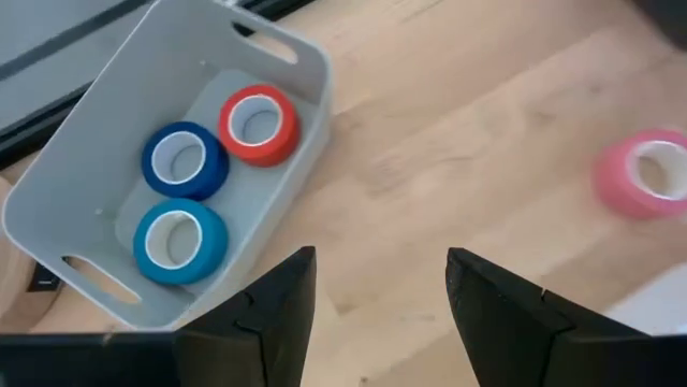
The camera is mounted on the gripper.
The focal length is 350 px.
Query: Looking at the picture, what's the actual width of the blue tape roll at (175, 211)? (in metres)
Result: 0.066 m
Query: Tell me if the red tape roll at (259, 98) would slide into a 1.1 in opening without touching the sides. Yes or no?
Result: no
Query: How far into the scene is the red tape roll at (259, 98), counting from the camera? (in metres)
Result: 0.265 m
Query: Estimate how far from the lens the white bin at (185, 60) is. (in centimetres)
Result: 27.5 cm
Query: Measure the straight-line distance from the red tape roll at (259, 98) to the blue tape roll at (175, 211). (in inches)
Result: 4.1 in
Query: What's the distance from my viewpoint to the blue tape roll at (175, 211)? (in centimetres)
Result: 25.2 cm
